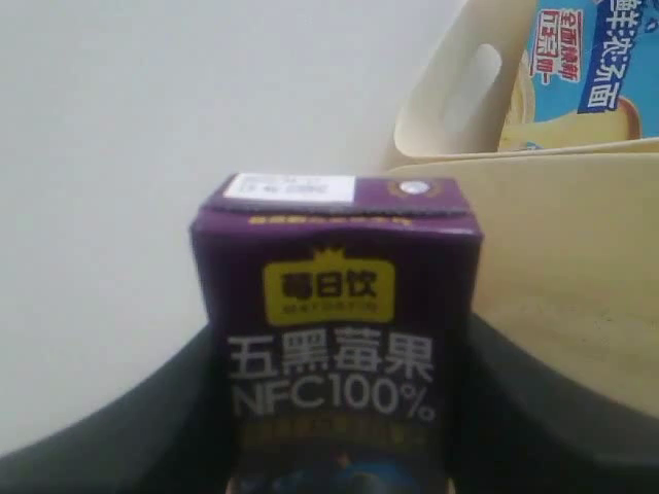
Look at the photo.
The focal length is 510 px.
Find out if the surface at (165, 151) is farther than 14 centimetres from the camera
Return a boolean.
True
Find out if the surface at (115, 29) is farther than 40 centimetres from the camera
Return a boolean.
False
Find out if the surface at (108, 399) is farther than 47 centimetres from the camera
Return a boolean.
False
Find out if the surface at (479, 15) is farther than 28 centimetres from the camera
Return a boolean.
True
